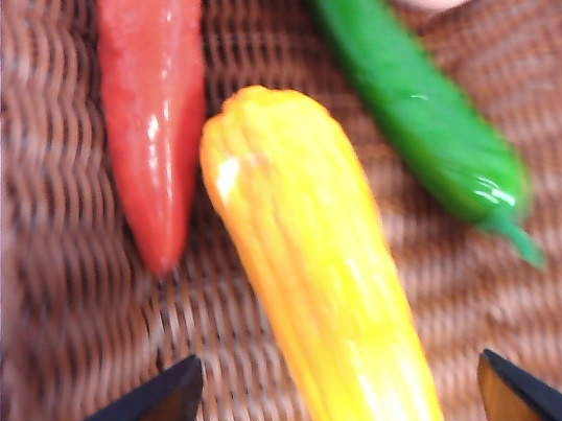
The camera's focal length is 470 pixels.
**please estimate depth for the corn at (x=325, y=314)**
13.9 cm

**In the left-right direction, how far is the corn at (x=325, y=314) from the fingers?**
0.6 cm left

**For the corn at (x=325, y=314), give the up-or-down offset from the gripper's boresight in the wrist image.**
0.5 cm up

